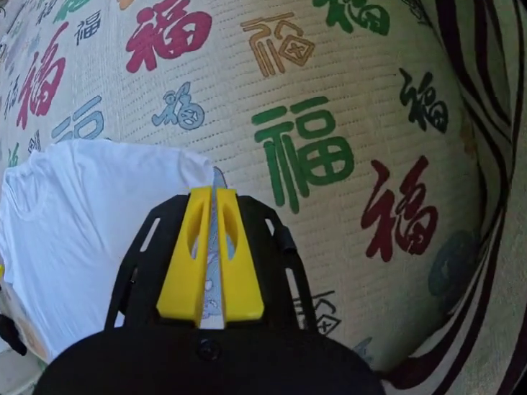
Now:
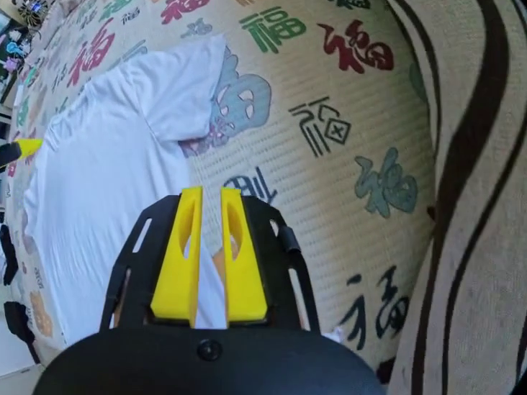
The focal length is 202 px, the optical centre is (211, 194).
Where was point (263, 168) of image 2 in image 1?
hidden
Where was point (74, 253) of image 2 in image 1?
[61, 324]
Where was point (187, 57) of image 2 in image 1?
[161, 171]
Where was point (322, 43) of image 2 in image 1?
[362, 203]
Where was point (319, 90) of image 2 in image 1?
[326, 280]
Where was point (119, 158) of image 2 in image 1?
[90, 276]
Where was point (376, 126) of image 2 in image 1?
[364, 320]
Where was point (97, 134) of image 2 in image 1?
[58, 230]
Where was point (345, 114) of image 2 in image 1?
[341, 309]
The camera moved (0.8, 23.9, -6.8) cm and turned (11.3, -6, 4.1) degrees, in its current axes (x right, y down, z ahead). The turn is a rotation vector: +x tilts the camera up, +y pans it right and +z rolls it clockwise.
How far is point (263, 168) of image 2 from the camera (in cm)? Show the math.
Match in image 1: hidden, so can't triangulate
Depth ~ 22.5 cm
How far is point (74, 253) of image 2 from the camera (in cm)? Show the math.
Match in image 1: (61, 324)
Lens distortion: too large to triangulate
Depth ~ 34.5 cm
